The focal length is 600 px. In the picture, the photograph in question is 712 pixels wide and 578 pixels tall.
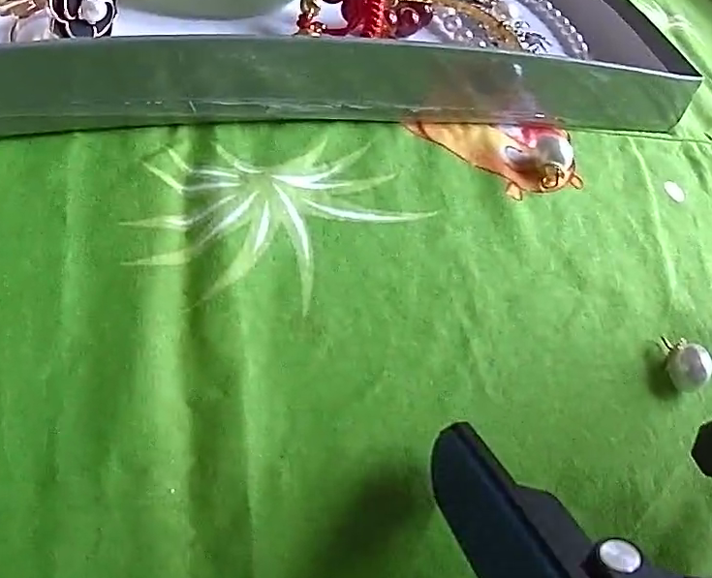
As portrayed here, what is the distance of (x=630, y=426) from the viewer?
0.147 meters

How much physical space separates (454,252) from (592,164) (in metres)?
0.084

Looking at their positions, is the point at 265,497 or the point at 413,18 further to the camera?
the point at 413,18

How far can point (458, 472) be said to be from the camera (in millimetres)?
109

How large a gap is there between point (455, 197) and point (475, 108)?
39 millimetres

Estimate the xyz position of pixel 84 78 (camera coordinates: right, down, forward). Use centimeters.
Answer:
(-6.9, -5.6, 13.8)

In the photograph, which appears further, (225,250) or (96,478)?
(225,250)

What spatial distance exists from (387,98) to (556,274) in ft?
0.239

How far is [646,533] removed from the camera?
0.131m

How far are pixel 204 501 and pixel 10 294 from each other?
0.066 meters

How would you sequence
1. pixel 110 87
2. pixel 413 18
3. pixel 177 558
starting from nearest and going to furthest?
pixel 177 558
pixel 110 87
pixel 413 18

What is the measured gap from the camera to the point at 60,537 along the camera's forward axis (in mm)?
96

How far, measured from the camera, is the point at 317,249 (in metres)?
0.152

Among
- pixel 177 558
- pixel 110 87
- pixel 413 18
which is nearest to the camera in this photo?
pixel 177 558

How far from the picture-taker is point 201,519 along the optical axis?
0.107 m

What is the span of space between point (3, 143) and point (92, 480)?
0.103 metres

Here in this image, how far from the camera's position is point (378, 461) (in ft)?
0.408

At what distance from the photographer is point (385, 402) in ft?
0.435

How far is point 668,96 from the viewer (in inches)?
8.48

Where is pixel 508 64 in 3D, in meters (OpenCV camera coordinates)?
(0.052, -0.069, 0.178)

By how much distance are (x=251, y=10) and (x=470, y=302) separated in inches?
5.18

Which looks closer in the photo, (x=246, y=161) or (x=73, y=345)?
(x=73, y=345)

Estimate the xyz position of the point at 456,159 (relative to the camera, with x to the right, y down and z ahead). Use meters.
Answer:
(0.034, -0.041, 0.187)
